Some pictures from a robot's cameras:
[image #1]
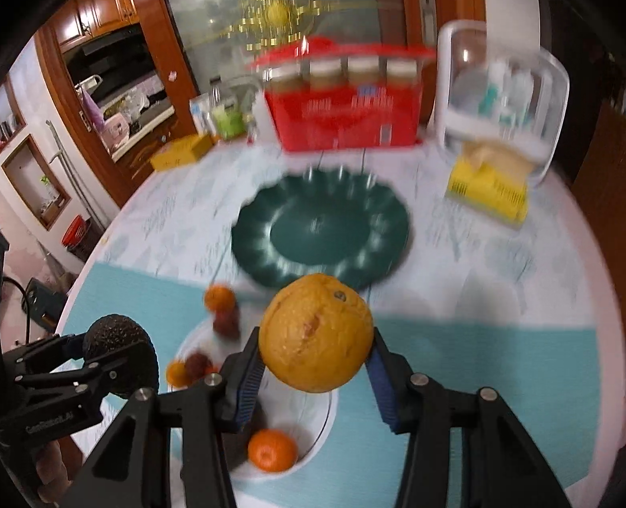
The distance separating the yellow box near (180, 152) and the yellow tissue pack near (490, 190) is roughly 68.9 cm.
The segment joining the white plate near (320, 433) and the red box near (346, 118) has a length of 47.4 cm.
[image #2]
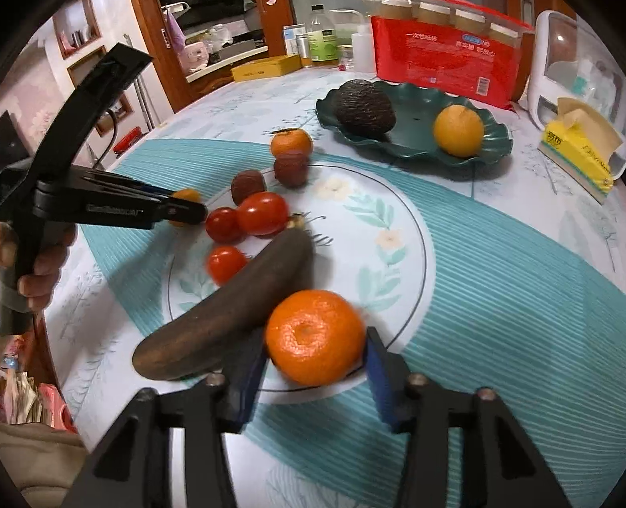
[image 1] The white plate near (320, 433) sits 18.5 cm from the camera.
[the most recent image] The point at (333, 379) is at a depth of 9.4 cm.
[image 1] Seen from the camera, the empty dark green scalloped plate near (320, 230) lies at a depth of 33.2 cm.
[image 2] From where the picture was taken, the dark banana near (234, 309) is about 11.2 cm away.
